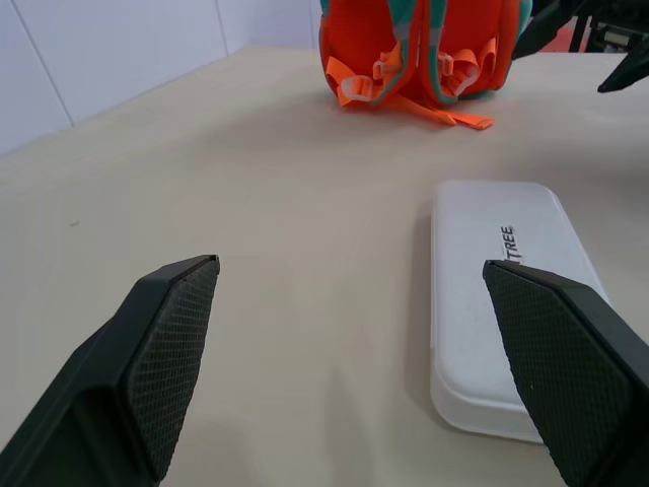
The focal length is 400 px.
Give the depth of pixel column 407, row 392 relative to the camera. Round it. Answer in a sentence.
From the viewpoint of this photo, pixel column 407, row 392 is 18 centimetres away.
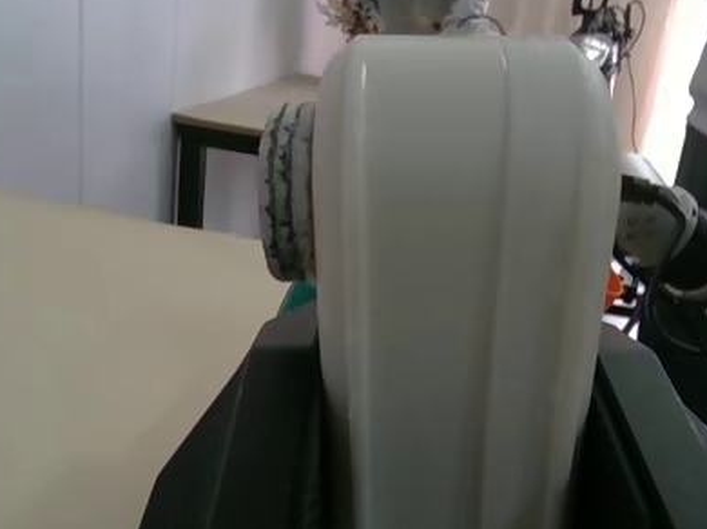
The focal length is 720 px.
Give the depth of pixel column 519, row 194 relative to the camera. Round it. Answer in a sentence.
From the viewpoint of this photo, pixel column 519, row 194 is 6 centimetres away.
